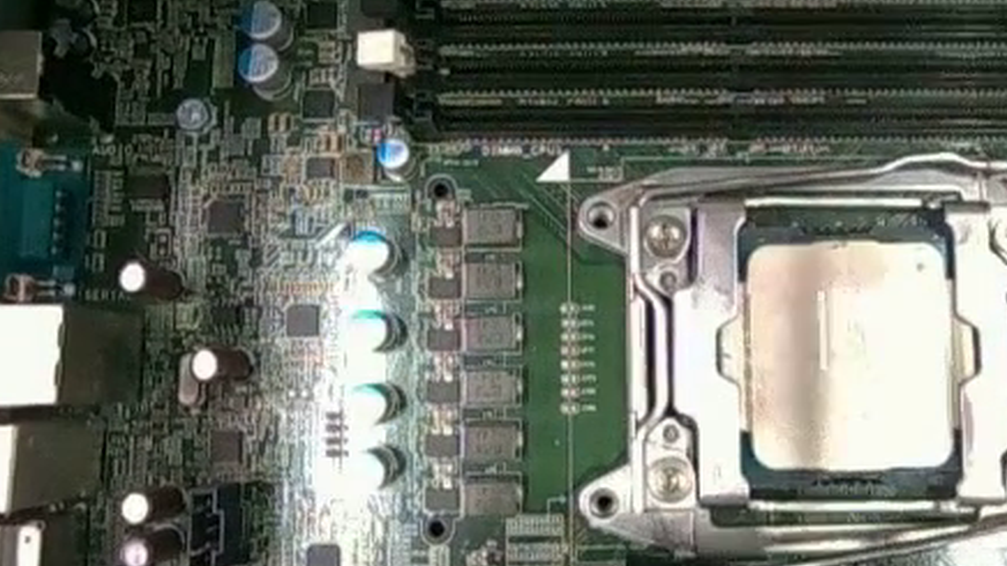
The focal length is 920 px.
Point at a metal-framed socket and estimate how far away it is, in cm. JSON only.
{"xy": [664, 352], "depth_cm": 17.9}
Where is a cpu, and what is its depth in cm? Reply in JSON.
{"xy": [848, 352], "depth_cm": 17.7}
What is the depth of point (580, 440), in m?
0.181
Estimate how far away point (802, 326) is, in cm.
17.8
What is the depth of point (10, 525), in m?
0.161
